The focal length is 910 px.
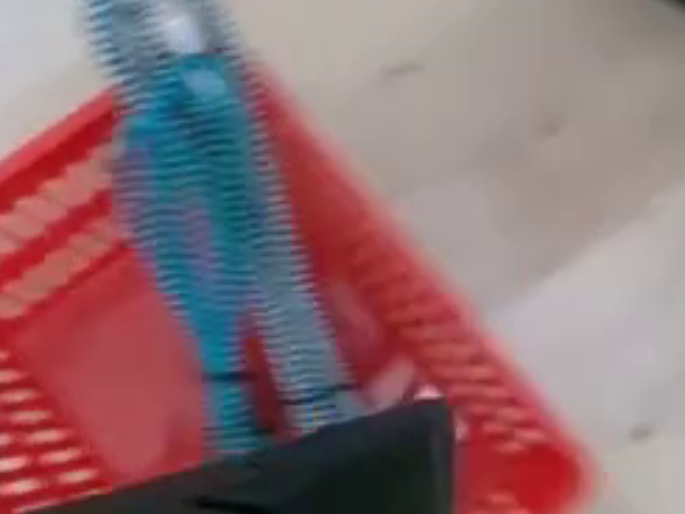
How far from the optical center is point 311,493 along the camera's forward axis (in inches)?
2.84

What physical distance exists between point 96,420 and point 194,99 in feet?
0.350

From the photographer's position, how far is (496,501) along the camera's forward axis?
0.775 ft

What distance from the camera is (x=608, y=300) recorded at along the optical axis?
274 mm

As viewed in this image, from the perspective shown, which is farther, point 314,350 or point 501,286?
point 501,286

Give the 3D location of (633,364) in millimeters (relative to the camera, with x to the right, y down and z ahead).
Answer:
(89, 33, 268)

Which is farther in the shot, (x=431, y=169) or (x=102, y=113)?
(x=431, y=169)

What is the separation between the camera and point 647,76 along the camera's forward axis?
0.290 meters

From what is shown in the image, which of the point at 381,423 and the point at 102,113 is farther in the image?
the point at 102,113

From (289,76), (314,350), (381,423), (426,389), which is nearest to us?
(381,423)

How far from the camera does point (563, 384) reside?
0.883ft

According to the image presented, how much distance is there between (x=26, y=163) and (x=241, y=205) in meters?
0.053

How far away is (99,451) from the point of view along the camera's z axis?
0.281 m

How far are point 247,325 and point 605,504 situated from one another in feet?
0.381

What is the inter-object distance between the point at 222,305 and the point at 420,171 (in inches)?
3.32

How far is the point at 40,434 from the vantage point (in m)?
0.269

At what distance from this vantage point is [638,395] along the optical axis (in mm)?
266

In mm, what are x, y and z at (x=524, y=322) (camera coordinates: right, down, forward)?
(56, 20, 275)

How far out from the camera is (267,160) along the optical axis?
23.6cm

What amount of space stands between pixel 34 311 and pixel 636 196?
184 mm

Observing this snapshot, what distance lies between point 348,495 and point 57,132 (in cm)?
18.6

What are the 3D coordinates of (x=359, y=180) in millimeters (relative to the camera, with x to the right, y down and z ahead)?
(7, -24, 292)

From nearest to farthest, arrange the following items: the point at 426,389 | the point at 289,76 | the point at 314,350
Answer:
1. the point at 314,350
2. the point at 426,389
3. the point at 289,76
